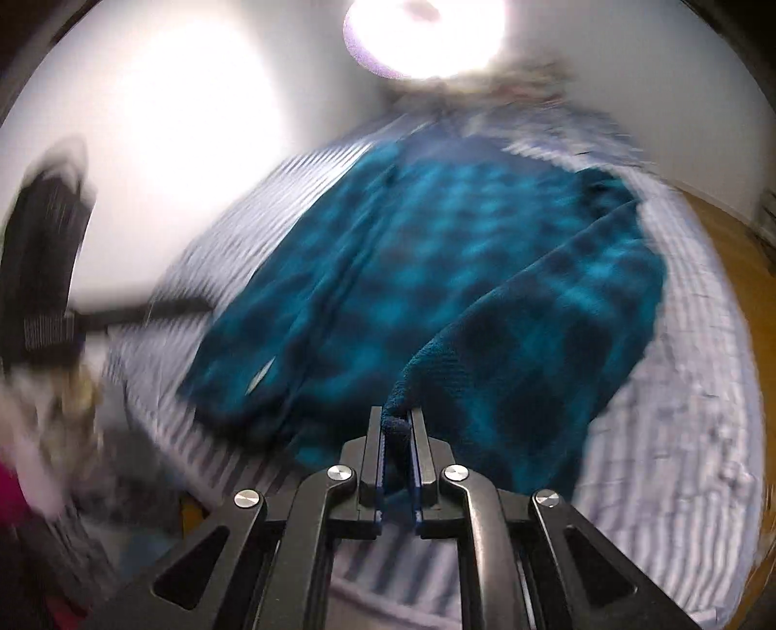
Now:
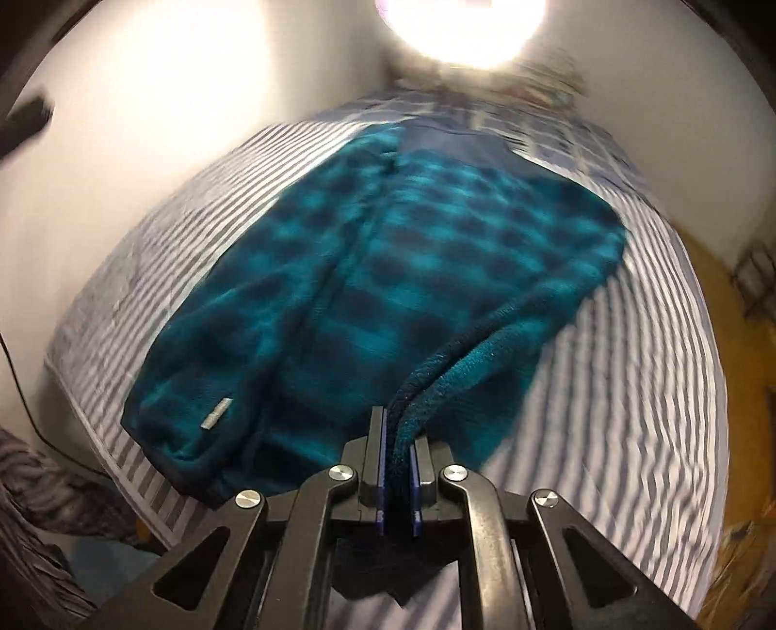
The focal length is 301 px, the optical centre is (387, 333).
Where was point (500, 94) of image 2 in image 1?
[493, 96]
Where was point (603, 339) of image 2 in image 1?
hidden
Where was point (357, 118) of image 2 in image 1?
[365, 140]
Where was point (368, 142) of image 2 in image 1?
[371, 160]
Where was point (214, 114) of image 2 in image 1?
[236, 152]
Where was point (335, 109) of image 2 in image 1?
[346, 135]
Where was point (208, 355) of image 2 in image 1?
[255, 331]
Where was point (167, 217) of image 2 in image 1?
[208, 242]
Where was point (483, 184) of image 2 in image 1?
[478, 180]
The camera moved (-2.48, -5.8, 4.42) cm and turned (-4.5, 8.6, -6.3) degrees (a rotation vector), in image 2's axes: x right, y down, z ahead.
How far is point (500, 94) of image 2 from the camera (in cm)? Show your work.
Same point in image 1: (493, 96)
Lens distortion: too large to triangulate
Estimated depth ≈ 78.1 cm
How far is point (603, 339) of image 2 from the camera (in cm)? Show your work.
Same point in image 1: hidden, so can't triangulate
Estimated depth ≈ 23.7 cm
